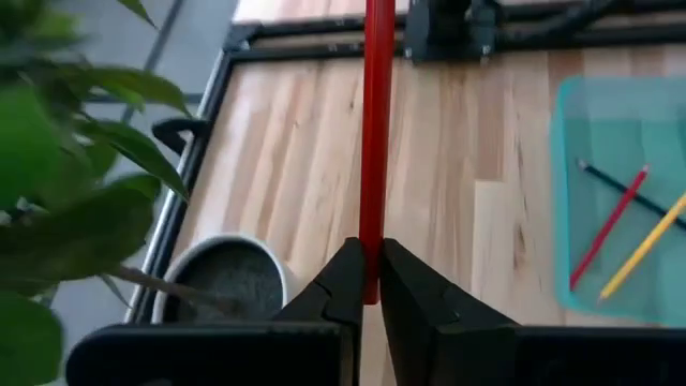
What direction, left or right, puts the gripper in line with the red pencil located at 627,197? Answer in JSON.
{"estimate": "right"}
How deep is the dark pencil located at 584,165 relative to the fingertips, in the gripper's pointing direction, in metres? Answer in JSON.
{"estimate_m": 0.298}
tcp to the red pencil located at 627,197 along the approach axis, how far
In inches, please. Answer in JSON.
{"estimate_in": 10.4}
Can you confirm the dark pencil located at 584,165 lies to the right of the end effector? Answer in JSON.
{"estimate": true}
